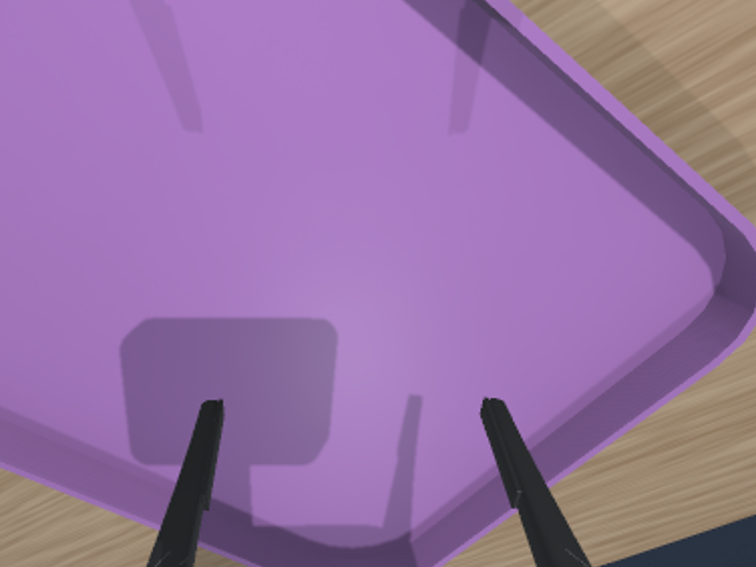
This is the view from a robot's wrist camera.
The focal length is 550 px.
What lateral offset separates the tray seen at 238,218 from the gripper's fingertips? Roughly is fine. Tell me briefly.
Should be 3 centimeters to the left.
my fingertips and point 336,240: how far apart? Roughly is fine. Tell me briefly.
6 centimeters in a straight line.
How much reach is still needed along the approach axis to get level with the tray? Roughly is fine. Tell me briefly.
Around 6 centimeters forward.
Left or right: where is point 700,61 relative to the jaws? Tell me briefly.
Right, judging by the image.
